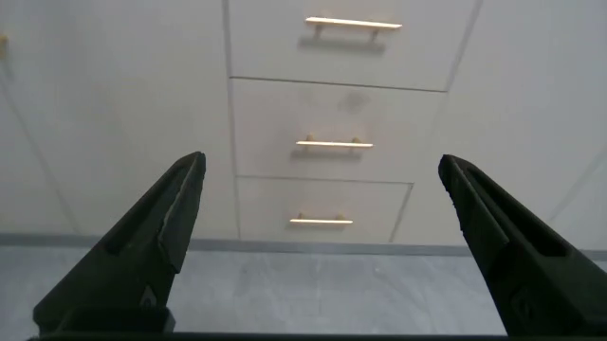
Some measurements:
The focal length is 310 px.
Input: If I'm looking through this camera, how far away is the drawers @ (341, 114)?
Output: 60.3 cm
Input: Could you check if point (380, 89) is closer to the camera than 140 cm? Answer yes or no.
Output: yes
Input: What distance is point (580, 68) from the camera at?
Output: 58.3 cm
